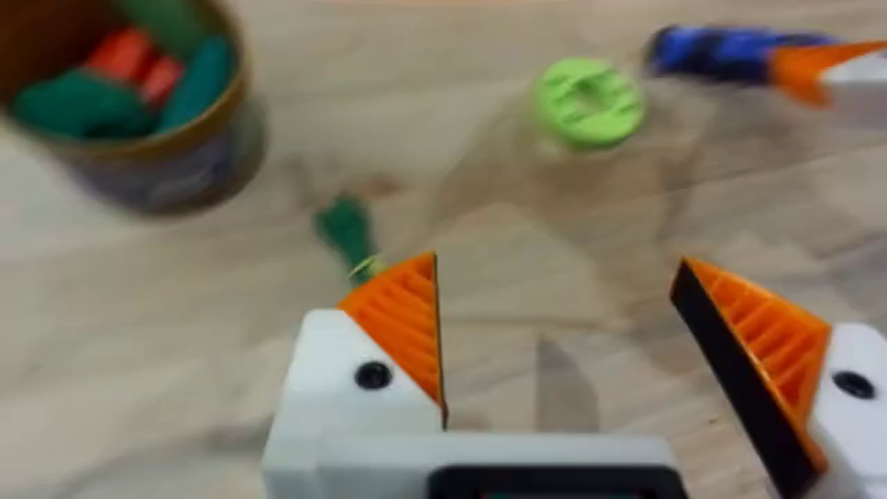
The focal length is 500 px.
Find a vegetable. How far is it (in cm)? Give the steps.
Position in the image: (344, 229)
Opposite edges: (334, 250), (370, 226)
Apparent size = sqrt((370 - 334)^2 + (250 - 226)^2) = 43 px
Real size: about 3.1 cm
Distance = focal length * real size / apparent size = 500 * 3.1 / 43 = 36.0 cm
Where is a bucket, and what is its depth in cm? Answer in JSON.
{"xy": [126, 103], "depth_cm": 29.3}
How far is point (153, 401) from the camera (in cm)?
31.2
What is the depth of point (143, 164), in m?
0.279
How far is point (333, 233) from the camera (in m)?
0.361
